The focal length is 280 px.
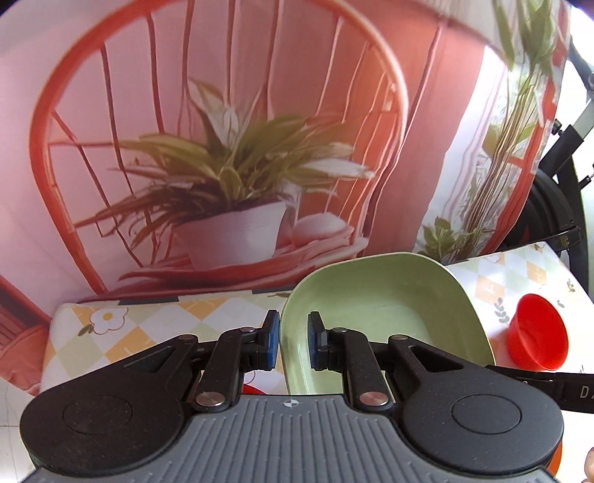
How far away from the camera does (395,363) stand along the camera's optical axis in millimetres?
85

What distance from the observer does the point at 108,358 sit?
25.2cm

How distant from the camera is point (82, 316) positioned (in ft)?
0.941

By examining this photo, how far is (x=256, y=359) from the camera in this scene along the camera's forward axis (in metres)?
0.099

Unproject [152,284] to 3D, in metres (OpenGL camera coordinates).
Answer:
(-0.196, -0.047, -0.356)

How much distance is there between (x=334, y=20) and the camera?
0.175 metres

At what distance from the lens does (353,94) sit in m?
0.249

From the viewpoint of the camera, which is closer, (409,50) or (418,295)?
(418,295)

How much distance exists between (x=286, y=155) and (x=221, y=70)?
4.81 inches

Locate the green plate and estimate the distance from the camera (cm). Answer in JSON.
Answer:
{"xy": [386, 297], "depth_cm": 20.0}

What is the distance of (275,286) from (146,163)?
0.265 meters

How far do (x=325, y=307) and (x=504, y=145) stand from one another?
1.660 feet

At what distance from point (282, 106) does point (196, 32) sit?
111mm

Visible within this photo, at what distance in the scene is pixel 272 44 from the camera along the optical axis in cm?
18.0

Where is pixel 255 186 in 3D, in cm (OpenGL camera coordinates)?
(-4.1, 7.3, -30.6)

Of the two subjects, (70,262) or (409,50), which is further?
(70,262)

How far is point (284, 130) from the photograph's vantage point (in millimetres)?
259
